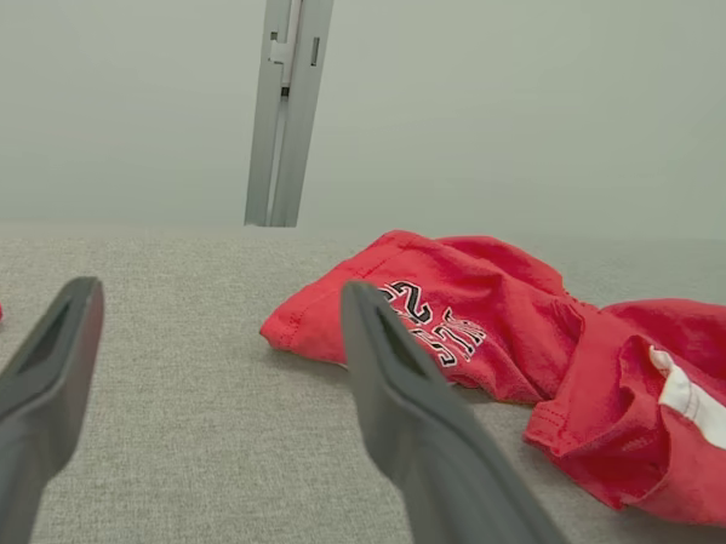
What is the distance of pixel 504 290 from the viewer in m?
0.363

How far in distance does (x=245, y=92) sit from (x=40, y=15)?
0.266m

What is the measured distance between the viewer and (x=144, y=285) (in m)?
0.376

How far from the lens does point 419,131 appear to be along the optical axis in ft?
2.801

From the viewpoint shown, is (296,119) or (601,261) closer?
(601,261)

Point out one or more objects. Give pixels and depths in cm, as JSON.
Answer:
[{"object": "shorts", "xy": [590, 383], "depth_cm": 31.9}]

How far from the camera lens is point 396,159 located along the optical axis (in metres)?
0.861

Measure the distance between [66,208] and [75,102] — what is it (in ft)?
0.478

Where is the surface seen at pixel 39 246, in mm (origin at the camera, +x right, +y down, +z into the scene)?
(-238, -19, 402)

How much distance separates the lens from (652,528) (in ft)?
0.975

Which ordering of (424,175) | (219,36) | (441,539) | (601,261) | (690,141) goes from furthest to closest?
(690,141) > (424,175) > (219,36) > (601,261) > (441,539)

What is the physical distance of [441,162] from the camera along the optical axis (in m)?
0.887

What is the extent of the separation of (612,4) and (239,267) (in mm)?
688

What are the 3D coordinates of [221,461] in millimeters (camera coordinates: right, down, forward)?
(-62, 86, 262)

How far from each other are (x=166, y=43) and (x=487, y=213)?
528 millimetres

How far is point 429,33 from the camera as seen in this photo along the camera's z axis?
0.794 m

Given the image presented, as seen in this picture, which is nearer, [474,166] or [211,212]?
[211,212]

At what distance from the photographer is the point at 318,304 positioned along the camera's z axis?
0.326 meters
